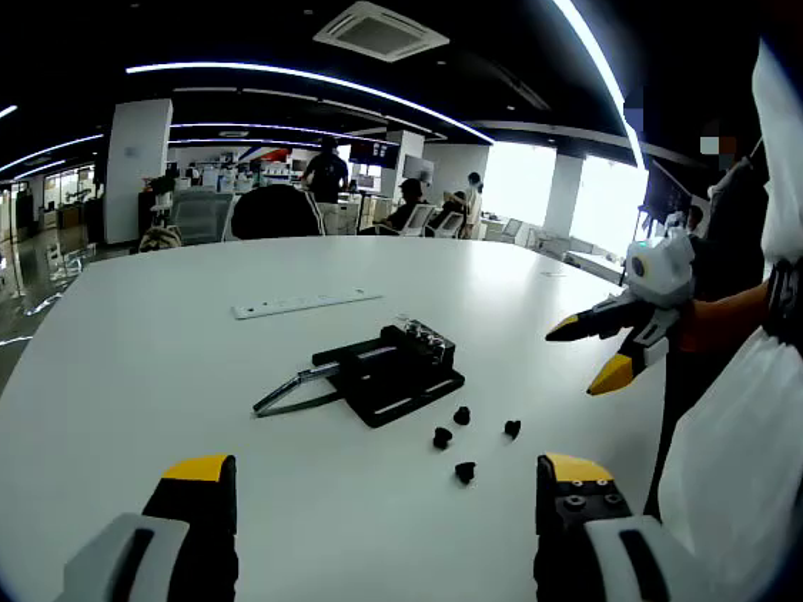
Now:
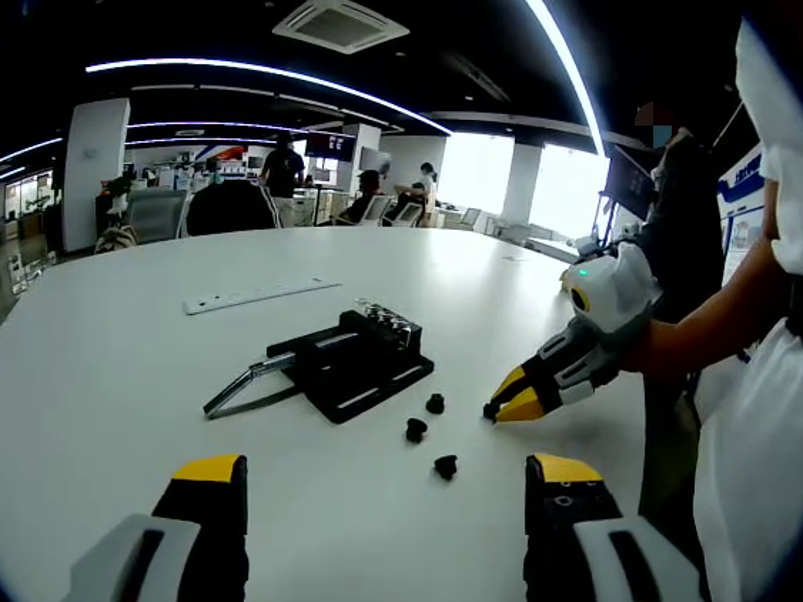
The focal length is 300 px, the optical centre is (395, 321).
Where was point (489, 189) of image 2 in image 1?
[531, 199]
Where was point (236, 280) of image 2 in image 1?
[283, 287]
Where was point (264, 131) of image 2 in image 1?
[308, 135]
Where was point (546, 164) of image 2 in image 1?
[588, 176]
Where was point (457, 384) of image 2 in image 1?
[483, 398]
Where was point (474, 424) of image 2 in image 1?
[496, 437]
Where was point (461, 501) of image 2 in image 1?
[480, 507]
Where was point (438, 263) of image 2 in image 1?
[478, 277]
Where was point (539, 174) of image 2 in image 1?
[581, 186]
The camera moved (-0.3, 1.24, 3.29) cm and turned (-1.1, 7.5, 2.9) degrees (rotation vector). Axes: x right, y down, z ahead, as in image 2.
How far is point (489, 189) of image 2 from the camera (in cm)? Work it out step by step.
Same point in image 1: (531, 199)
Lens distortion: too large to triangulate
Depth by eye ~ 545.4 cm
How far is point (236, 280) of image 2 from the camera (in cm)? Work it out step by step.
Same point in image 1: (283, 287)
Lens distortion: too large to triangulate
Depth by eye ~ 51.4 cm
